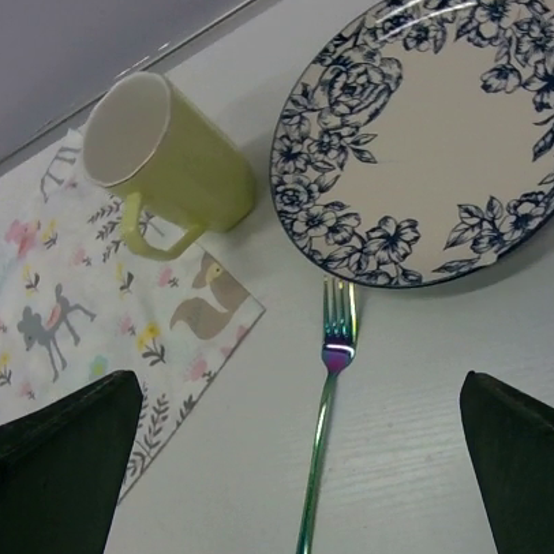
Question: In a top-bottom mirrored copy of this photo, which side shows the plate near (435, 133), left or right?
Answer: Right

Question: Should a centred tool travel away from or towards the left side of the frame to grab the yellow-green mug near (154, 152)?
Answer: Towards

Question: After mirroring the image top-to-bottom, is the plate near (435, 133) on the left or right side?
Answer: Right

